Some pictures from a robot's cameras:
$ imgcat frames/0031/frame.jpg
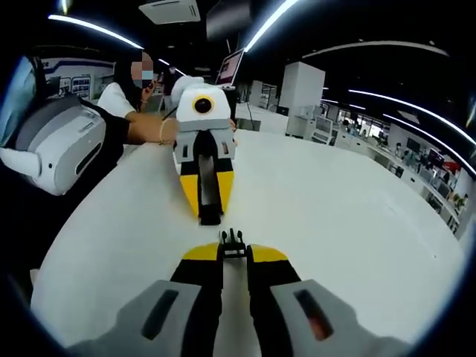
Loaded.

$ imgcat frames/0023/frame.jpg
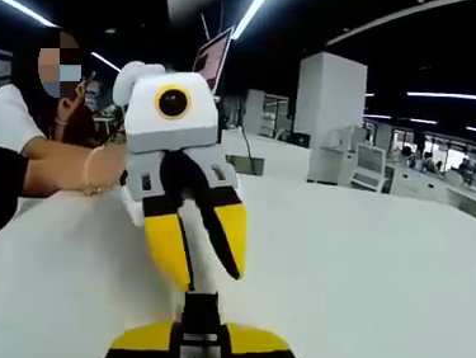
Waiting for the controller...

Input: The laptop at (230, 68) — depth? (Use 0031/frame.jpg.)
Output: It's roughly 29.9 inches from the lens.
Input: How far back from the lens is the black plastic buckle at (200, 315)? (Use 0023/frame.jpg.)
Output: Roughly 4.7 inches.
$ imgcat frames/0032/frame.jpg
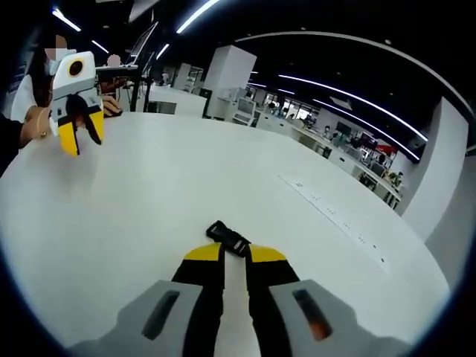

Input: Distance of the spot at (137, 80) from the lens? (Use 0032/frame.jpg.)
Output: Looks like 23.9 inches.
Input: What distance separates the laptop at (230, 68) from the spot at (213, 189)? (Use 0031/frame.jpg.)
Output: Approximately 33.7 inches.
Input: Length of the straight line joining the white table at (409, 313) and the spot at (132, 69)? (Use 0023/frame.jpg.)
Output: My estimate is 12.4 inches.
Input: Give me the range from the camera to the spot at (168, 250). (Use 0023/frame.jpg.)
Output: Approximately 5.5 inches.
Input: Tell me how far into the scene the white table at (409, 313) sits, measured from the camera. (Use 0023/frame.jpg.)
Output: 6.6 inches or so.
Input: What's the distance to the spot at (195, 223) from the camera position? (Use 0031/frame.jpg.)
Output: That's 6.4 inches.
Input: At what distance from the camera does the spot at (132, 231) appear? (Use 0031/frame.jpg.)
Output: The spot at (132, 231) sits about 5.1 inches away.
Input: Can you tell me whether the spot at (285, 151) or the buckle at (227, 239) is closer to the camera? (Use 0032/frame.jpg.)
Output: Going with the buckle at (227, 239).
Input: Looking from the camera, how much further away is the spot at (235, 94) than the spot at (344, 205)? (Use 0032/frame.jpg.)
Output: 132.9 inches, approximately.
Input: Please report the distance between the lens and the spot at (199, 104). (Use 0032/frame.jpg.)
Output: Roughly 74.3 inches.
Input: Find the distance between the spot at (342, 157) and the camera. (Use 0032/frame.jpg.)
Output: The spot at (342, 157) sits about 71.2 inches away.
